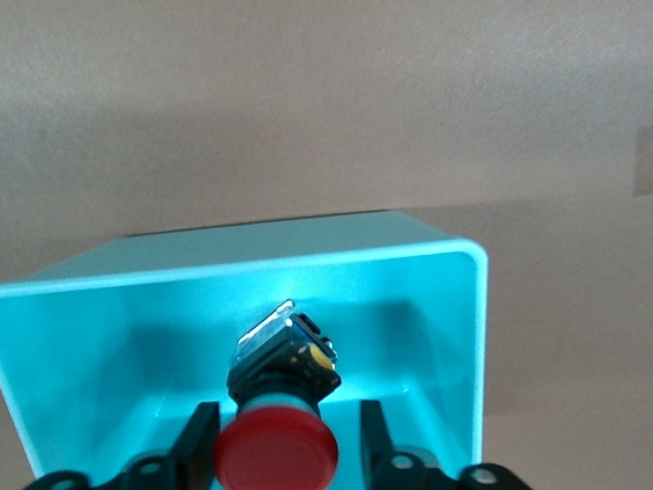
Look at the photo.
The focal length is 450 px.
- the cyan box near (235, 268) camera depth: 125 millimeters
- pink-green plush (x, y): no pink-green plush visible
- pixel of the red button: (277, 459)
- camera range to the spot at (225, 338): 205 millimeters
